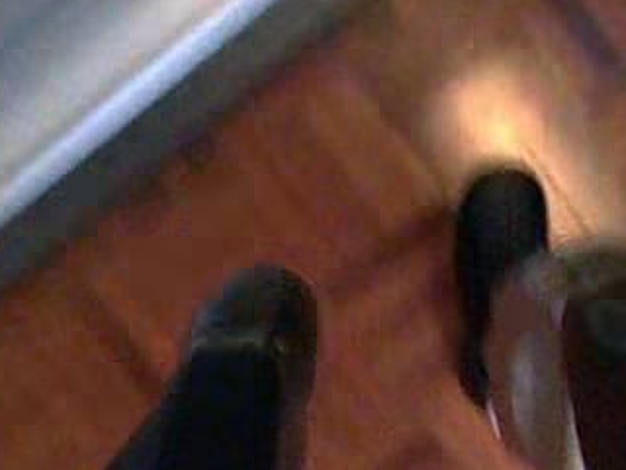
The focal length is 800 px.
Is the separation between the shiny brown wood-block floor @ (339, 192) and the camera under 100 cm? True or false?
true
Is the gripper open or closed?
Open
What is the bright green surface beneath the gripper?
It's reddish-brown, not green
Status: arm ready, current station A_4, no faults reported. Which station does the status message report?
The status message reports station A_4.
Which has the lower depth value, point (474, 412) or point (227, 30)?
point (227, 30)
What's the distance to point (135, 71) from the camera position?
roughly 53.3 cm
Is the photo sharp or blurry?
Blurry
